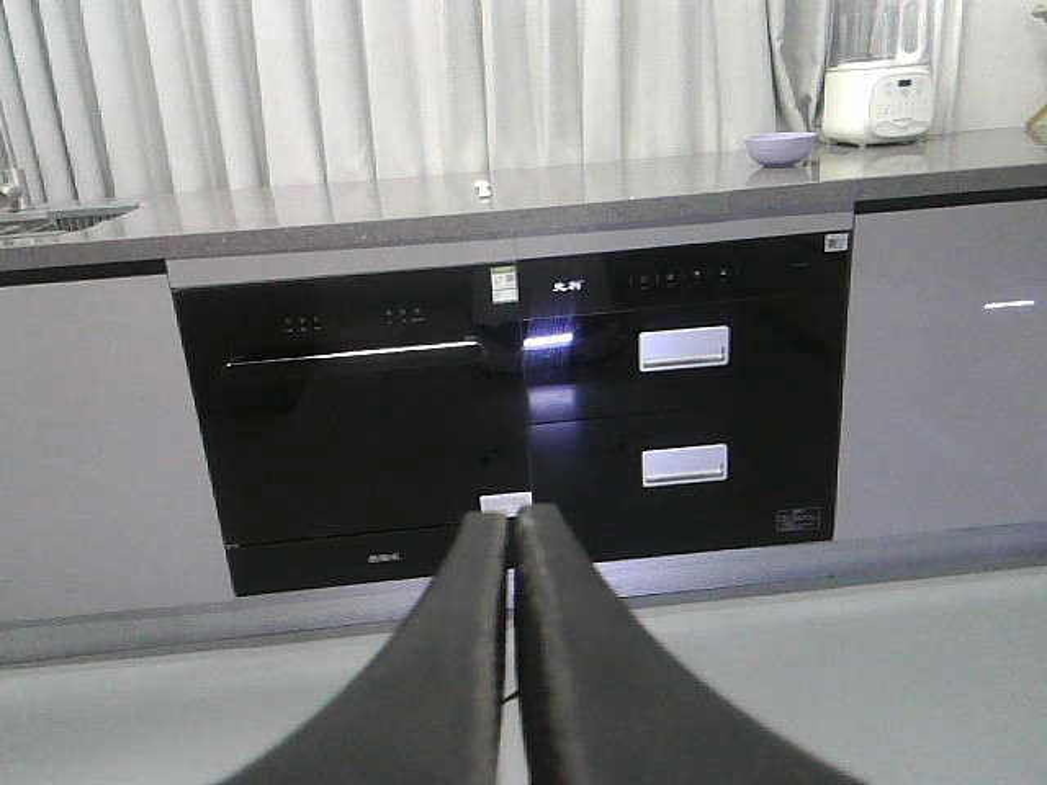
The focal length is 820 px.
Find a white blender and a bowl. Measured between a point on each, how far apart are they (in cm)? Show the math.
White blender: pixel (877, 102), depth ~ 176.8 cm
Bowl: pixel (782, 148), depth ~ 156.4 cm
Offset across the image ~ 30.9 cm
Depth offset = 176.8 - 156.4 = 20.4 cm
Total distance = sqrt(offset across the image**2 + depth offset**2) = sqrt(30.9**2 + 20.4**2) = 37.0 cm
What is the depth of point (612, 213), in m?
1.382
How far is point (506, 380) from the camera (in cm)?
148.4
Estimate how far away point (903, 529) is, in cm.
164.6
